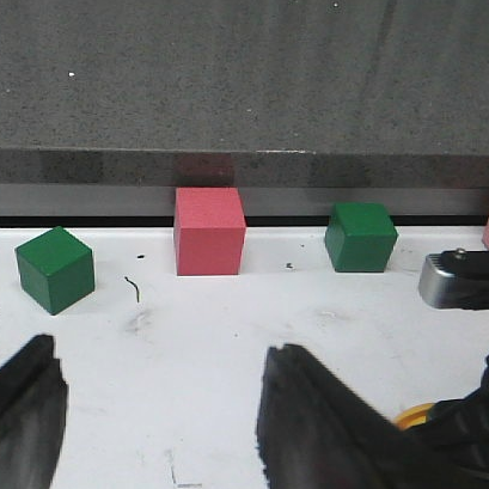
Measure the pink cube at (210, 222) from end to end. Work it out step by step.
True size ≈ 8.1 cm
Edges: (210, 188), (210, 274)
Size in the image = 274 - 188 = 86 px
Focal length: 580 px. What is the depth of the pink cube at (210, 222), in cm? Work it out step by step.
Depth = focal length × true size / size in the image = 580 × 8.1 / 86 = 54.6 cm
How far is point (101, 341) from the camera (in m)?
0.49
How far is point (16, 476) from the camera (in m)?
0.09
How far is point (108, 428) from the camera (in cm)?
42.8
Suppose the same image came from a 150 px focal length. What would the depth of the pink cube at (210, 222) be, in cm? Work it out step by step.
Depth = focal length × true size / size in the image = 150 × 8.1 / 86 = 14.1 cm
